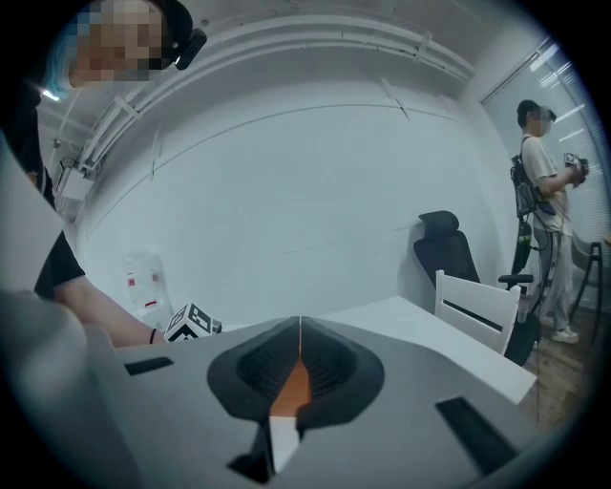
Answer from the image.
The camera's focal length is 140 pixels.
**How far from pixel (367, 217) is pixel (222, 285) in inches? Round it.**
41 inches

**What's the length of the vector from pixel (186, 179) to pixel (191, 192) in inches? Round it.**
6 inches

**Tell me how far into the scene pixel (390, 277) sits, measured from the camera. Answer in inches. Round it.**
33 inches

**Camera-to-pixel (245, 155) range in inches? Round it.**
35 inches

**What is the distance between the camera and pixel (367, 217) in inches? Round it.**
34 inches

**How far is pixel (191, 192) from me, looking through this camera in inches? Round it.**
36 inches

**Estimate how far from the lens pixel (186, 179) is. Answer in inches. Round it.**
36 inches

